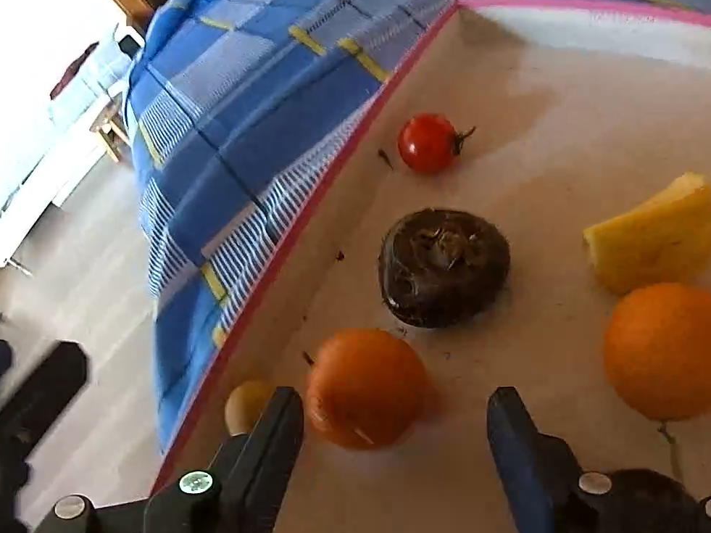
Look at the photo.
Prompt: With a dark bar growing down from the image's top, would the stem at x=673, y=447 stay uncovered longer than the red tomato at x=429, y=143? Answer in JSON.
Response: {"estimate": "yes"}

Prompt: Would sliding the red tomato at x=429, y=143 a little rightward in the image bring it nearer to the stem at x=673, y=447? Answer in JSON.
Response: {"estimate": "yes"}

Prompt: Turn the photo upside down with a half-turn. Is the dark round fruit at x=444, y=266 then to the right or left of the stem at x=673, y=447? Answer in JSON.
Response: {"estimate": "right"}

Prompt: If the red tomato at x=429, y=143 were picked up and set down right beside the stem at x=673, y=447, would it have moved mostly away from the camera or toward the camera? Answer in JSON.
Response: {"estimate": "toward the camera"}

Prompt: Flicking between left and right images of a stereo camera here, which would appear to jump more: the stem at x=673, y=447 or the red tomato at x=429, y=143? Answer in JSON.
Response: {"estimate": "the stem"}

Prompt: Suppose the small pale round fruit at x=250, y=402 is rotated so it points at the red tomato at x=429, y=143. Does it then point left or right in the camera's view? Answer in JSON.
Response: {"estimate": "right"}

